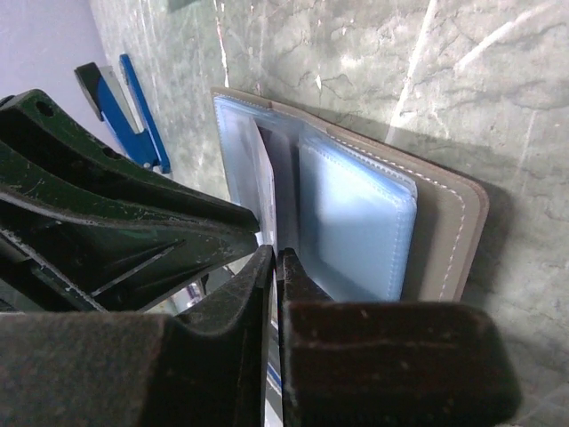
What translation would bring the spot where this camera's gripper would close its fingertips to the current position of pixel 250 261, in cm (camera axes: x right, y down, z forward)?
(-1.1, 0.1, -2.7)

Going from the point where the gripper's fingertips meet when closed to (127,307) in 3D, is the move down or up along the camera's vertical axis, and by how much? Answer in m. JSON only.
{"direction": "down", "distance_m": 0.031}

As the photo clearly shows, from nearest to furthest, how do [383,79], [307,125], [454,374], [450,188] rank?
[454,374]
[450,188]
[383,79]
[307,125]

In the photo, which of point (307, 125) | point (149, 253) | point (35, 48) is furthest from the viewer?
point (35, 48)

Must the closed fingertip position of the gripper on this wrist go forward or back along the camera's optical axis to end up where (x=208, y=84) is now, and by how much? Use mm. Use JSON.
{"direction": "forward", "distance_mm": 65}

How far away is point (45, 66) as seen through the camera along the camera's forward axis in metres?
0.554

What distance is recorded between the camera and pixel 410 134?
0.097m

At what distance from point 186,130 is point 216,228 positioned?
0.156m

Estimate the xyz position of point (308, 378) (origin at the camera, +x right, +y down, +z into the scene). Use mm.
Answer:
(2, 15, 30)

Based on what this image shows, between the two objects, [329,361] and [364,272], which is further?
[364,272]

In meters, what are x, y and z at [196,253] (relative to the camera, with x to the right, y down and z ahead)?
(-0.046, 0.021, 0.171)

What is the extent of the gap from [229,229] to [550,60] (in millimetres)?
137

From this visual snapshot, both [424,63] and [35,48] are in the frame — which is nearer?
[424,63]

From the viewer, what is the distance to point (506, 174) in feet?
0.254

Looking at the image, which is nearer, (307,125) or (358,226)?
(358,226)

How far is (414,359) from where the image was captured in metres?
0.031

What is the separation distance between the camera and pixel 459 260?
0.082 metres

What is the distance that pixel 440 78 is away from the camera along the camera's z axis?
0.084 meters

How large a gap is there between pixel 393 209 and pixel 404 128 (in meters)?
0.027

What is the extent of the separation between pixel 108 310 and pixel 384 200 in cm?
14.3

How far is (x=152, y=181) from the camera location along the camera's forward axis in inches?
6.76

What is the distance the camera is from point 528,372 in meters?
0.088

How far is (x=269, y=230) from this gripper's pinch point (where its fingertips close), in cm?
1.4

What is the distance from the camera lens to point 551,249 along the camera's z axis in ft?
0.243

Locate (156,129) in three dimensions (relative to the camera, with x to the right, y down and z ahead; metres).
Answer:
(-0.152, -0.092, 0.394)

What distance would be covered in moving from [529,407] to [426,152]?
0.237 feet

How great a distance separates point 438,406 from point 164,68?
1.045ft
